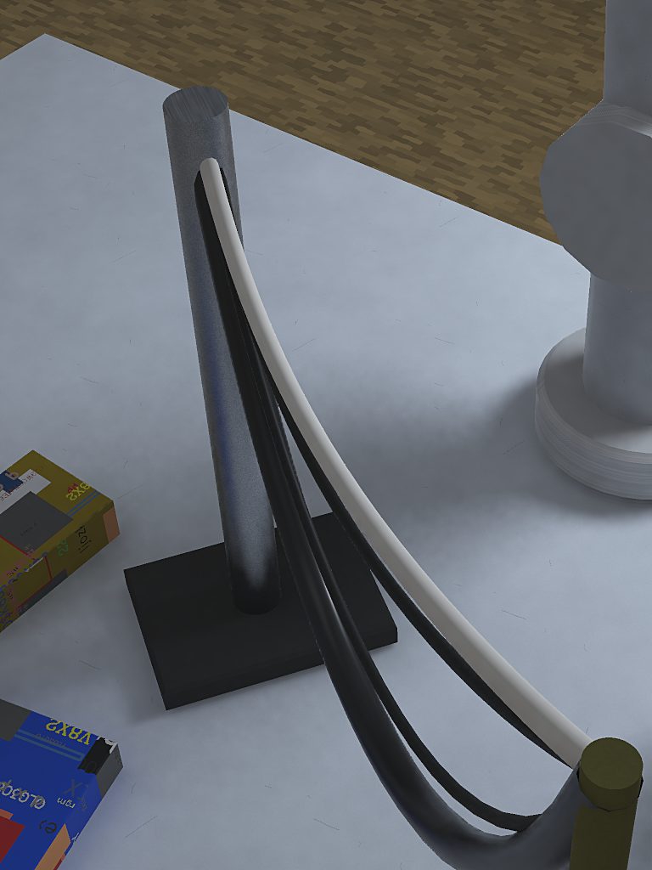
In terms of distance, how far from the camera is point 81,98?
45.89 inches

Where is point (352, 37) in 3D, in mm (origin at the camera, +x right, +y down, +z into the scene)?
(50, -736, 2919)

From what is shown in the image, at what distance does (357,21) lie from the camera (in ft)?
9.71

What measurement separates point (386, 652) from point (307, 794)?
0.293ft

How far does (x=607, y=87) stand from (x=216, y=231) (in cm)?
22.5

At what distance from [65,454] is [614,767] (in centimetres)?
61.7

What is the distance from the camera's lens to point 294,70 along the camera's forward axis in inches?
112.06

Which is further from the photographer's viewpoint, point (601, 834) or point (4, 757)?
point (4, 757)

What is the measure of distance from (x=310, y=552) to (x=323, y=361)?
340mm

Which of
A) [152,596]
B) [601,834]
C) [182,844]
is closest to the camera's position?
[601,834]

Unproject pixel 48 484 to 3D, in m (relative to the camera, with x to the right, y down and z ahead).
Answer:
(-0.148, 0.026, 0.839)

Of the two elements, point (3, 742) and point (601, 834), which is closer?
point (601, 834)

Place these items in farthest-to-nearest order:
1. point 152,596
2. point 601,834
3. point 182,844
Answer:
point 152,596
point 182,844
point 601,834

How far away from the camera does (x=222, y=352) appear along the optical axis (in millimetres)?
663

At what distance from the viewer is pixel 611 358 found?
0.82 metres

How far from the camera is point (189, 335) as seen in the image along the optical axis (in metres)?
0.96

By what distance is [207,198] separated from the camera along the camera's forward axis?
600 mm

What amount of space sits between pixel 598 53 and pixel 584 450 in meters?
2.15

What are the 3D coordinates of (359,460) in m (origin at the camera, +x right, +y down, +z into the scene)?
(0.019, 0.014, 0.879)

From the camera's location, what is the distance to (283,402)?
57.2 cm

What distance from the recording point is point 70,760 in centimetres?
72.0

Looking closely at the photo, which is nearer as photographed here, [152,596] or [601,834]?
[601,834]
